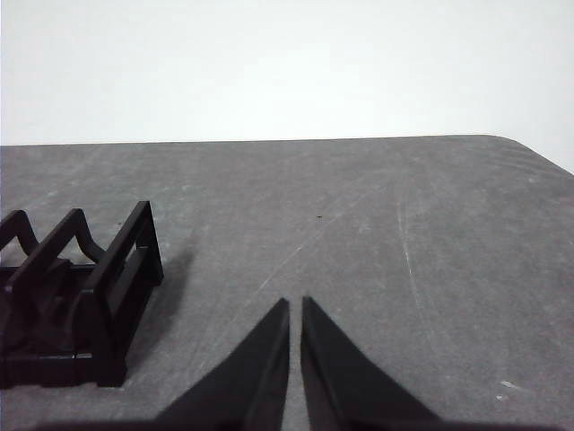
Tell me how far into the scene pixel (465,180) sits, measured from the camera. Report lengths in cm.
I'd estimate 56.3 cm.
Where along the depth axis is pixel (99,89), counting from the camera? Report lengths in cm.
Close to 67.2 cm.
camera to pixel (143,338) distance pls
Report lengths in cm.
Its depth is about 30.4 cm.
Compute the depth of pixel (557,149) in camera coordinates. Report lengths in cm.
About 75.1 cm.
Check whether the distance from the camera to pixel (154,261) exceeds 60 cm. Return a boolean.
false
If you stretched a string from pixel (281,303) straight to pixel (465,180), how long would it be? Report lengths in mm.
511 mm or so.
